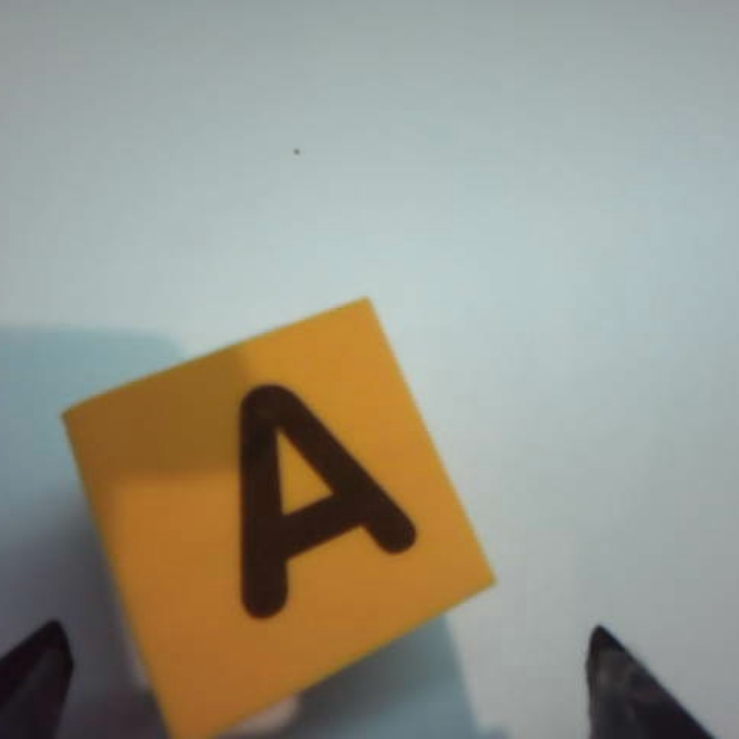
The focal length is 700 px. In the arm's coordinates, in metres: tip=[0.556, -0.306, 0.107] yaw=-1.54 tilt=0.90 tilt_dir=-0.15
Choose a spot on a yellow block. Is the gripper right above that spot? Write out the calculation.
Yellow block: pixel (279, 513)
Going straight down, the gripper lands at: (323, 651)
Offset right in the picture ~ -0.007 m
Offset up in the picture ~ 0.017 m
Picture right, in the arm's axes = (cos(yaw), sin(yaw)) = (cos(-1.54), sin(-1.54)) = (0.031, -1.000)
Picture up, in the arm's axes = (-sin(yaw), cos(yaw)) = (1.000, 0.031)
Move = offset right * picture right + offset up * picture up = -0.007 * (0.031, -1.000) + 0.017 * (1.000, 0.031) = (0.017, 0.008) m
Target = tip + move = (0.556, -0.306) + (0.017, 0.008) = (0.573, -0.298) m
Length of the move = sqrt(0.017**2 + 0.008**2) = 0.019 m
Lined up (within 0.02 m)? 0.019 < 0.02, so yes
